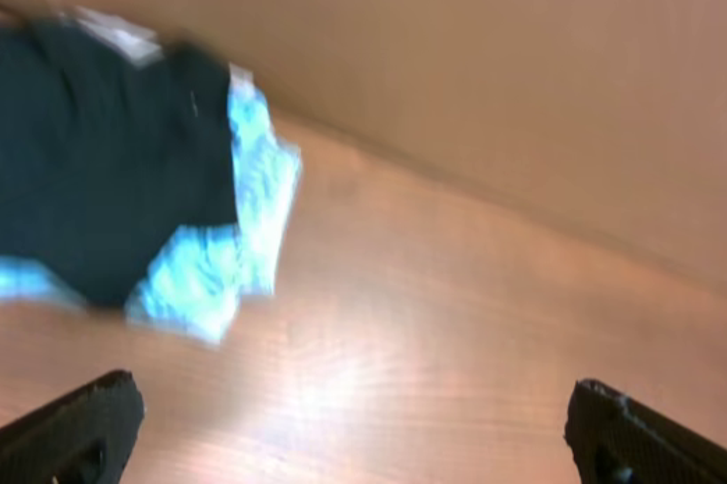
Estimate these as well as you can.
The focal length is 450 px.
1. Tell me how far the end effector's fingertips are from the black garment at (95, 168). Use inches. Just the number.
12.6
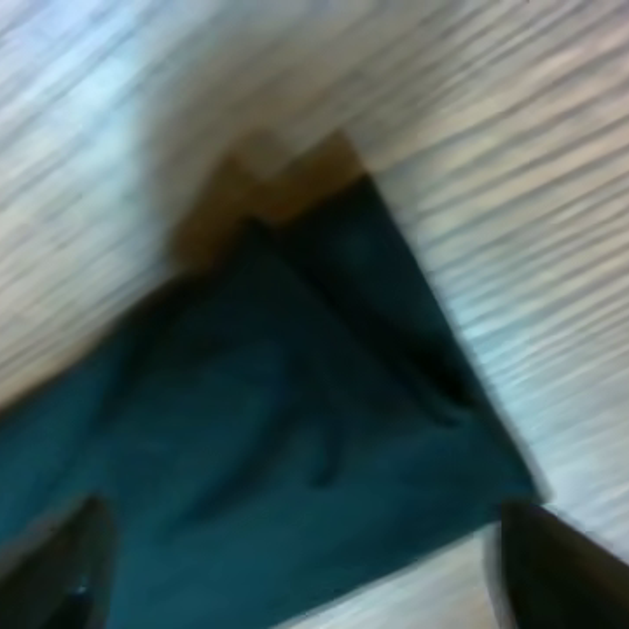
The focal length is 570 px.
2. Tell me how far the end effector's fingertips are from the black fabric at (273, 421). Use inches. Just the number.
4.1
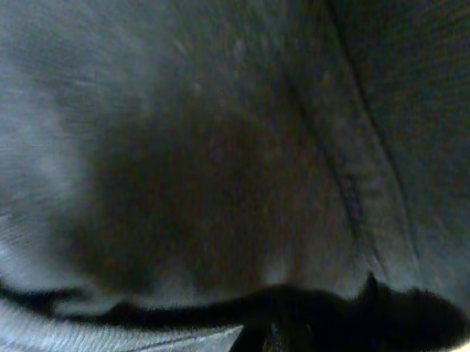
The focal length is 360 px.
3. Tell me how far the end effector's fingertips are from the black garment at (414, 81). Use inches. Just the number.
2.9
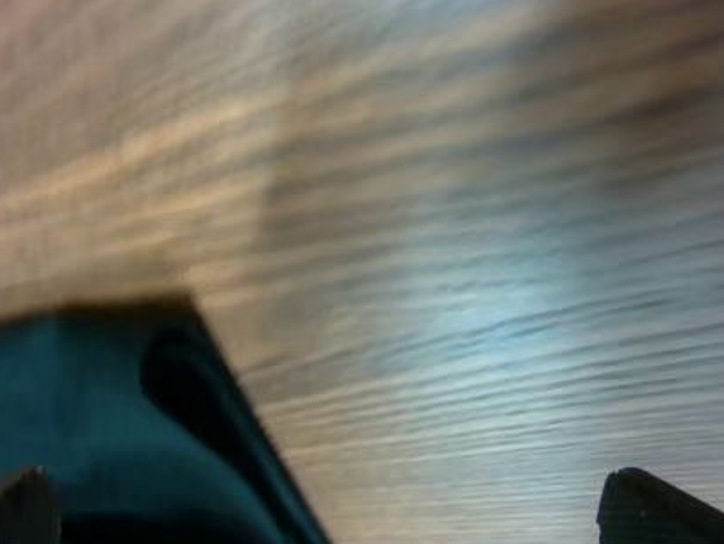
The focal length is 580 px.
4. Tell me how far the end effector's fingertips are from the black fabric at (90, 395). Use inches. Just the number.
5.6
